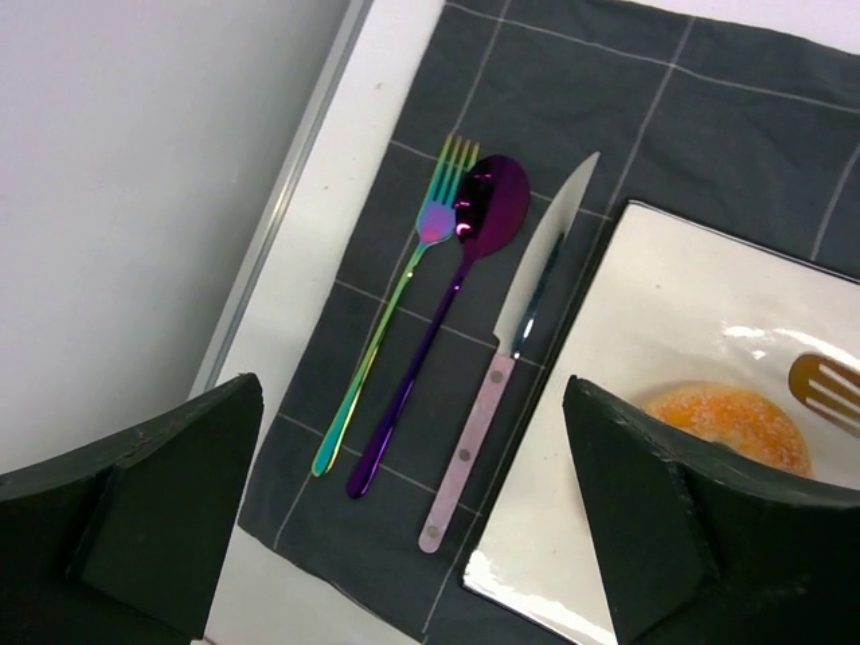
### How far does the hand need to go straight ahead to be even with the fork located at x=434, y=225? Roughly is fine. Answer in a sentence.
I'd say 16 centimeters.

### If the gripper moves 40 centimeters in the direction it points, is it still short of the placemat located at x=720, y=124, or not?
Nope.

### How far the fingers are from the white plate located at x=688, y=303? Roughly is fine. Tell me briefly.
About 17 centimeters from the white plate located at x=688, y=303.

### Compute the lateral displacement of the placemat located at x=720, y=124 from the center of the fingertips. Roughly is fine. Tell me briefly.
Should be 16 centimeters right.

